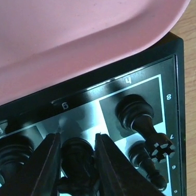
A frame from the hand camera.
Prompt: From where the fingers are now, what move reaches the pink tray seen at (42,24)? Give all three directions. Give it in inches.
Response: Move the gripper 1 in to the left, 2 in up and 1 in forward.

